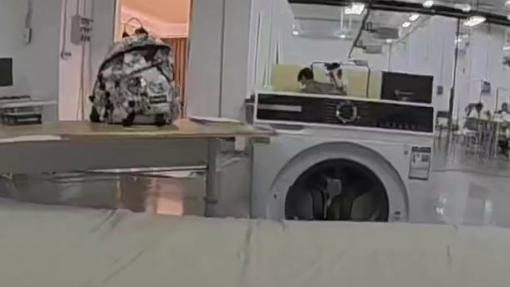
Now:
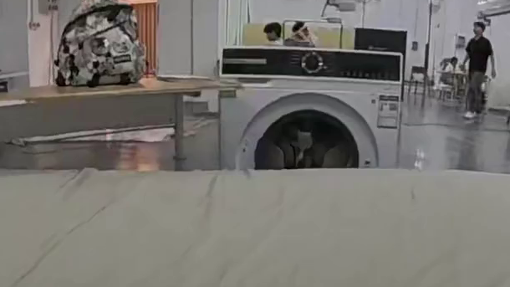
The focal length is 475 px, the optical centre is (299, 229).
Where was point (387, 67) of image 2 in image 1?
[420, 118]
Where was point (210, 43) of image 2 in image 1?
[239, 81]
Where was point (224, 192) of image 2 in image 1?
[261, 243]
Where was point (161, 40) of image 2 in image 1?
[191, 75]
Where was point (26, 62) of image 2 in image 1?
[56, 90]
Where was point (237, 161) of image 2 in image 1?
[268, 207]
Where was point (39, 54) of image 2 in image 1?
[70, 84]
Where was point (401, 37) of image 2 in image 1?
[428, 82]
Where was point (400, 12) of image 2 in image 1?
[426, 56]
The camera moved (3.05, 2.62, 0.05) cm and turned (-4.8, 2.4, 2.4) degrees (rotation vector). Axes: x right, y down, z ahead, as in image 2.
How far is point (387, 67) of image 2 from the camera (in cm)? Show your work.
Same point in image 1: (420, 118)
Lens distortion: too large to triangulate
Estimated depth ≈ 144.6 cm
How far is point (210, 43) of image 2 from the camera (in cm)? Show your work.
Same point in image 1: (239, 81)
Lens distortion: too large to triangulate
Estimated depth ≈ 603.3 cm
